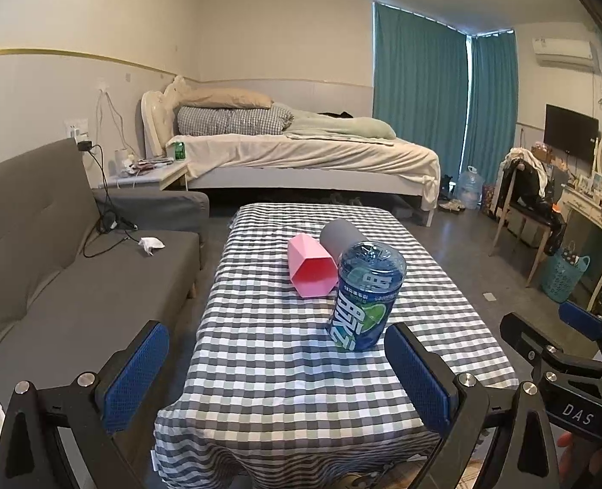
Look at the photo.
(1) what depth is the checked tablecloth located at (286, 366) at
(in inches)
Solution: 10.0 inches
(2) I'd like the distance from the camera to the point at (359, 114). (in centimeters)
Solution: 292.7 centimeters
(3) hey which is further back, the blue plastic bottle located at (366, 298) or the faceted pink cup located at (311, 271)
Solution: the faceted pink cup
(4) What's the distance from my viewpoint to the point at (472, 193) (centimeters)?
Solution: 250.6 centimeters
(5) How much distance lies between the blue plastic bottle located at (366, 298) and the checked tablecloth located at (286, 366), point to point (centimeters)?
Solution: 10.9 centimeters
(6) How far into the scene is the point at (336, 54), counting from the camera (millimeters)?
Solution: 2553 millimeters
